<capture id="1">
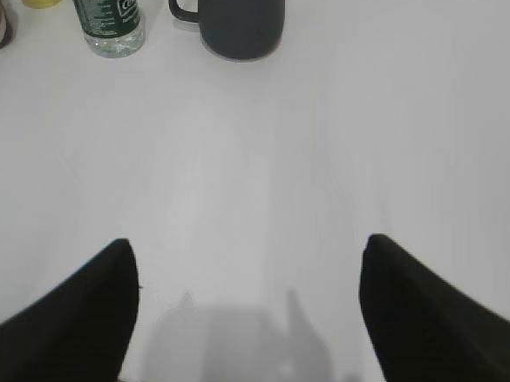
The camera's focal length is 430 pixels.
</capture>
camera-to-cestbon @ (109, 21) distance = 16 inches
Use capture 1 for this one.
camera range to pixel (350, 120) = 15 inches
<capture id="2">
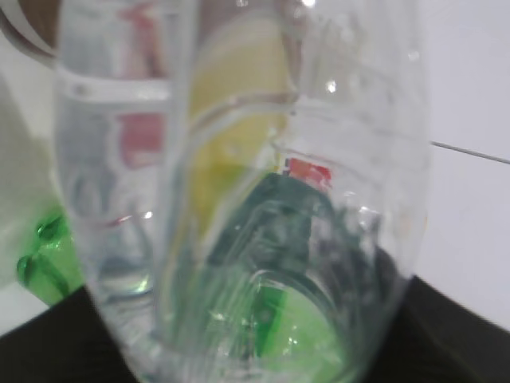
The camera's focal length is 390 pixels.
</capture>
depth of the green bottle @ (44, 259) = 9 inches
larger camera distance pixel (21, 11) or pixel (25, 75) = pixel (25, 75)
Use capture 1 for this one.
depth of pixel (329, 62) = 17 inches
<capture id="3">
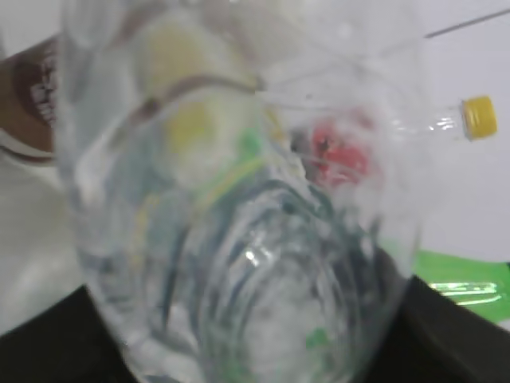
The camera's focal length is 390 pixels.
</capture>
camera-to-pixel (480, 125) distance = 11 inches
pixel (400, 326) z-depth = 3 inches
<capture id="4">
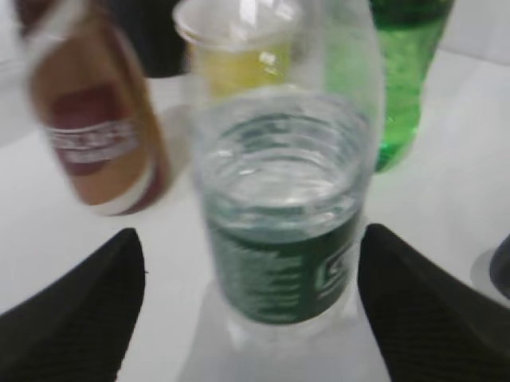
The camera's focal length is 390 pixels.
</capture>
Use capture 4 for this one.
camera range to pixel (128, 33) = 12 inches
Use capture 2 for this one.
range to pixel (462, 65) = 14 inches
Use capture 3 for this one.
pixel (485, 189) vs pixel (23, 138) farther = pixel (485, 189)
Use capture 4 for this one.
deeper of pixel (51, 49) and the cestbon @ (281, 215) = pixel (51, 49)
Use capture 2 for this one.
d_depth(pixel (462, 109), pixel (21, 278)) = 5 inches
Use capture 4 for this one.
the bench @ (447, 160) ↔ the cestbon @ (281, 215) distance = 7 inches
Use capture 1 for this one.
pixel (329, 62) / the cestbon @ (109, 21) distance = 9 inches
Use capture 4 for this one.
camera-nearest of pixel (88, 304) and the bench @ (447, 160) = pixel (88, 304)
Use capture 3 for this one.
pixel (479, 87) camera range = 12 inches
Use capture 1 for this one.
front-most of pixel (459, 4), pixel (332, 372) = pixel (332, 372)
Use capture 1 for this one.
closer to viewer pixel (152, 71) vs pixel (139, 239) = pixel (139, 239)
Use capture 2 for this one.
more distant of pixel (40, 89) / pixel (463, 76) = pixel (463, 76)
